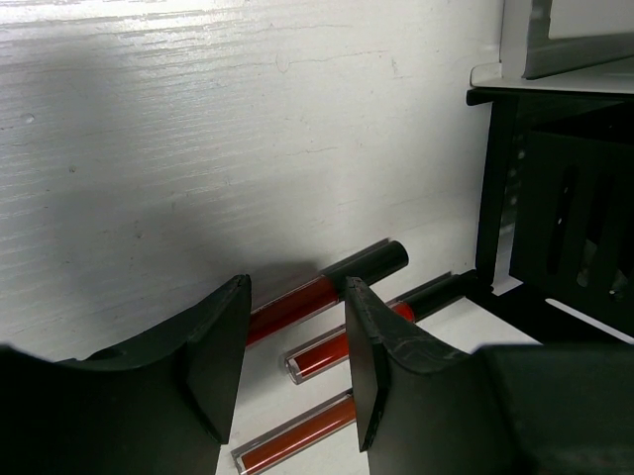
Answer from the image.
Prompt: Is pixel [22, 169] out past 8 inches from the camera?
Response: No

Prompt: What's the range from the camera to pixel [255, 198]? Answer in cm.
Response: It's 14.1 centimetres away.

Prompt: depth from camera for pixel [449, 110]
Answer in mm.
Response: Pixel [449, 110] sits about 170 millimetres away.

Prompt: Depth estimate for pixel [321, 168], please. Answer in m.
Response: Its depth is about 0.150 metres.

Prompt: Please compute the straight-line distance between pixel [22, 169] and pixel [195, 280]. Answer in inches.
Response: I get 2.4 inches.

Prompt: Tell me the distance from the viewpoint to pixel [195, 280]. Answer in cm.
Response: 14.2 centimetres from the camera.

